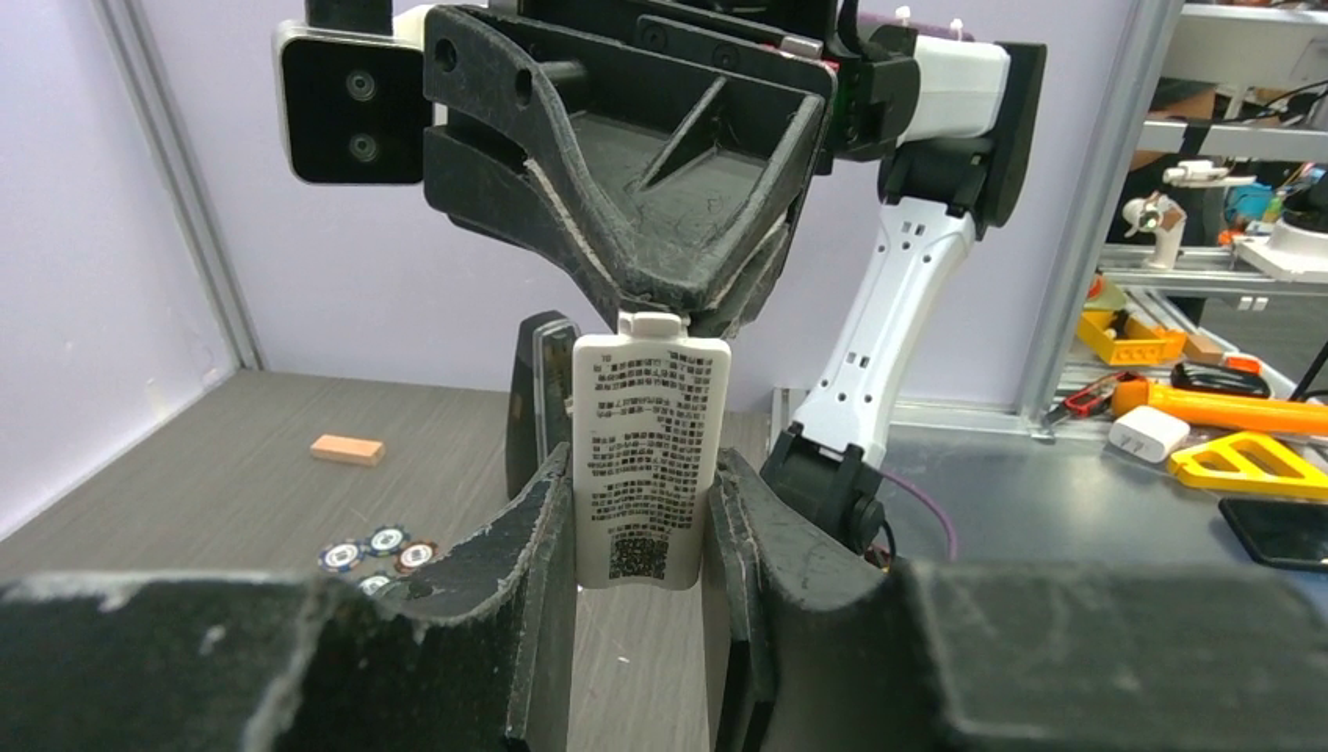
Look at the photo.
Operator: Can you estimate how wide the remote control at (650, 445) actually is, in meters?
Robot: 0.023 m
